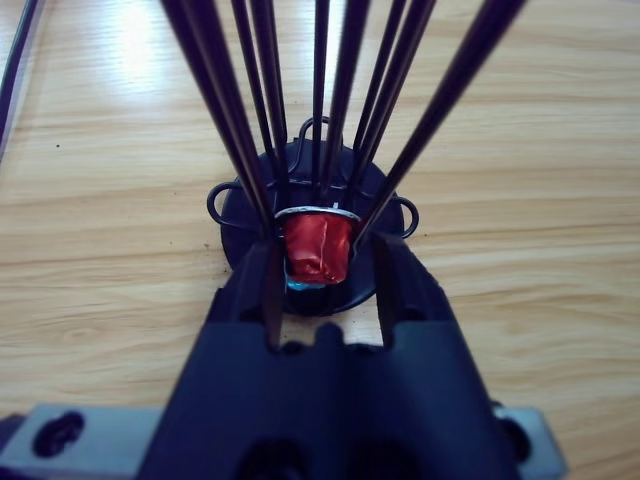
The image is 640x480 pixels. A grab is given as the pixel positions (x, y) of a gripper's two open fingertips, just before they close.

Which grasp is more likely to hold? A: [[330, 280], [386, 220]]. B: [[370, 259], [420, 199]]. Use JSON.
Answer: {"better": "B", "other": "finger_hits_object"}

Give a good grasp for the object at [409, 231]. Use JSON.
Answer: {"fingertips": [[374, 231], [420, 224]]}

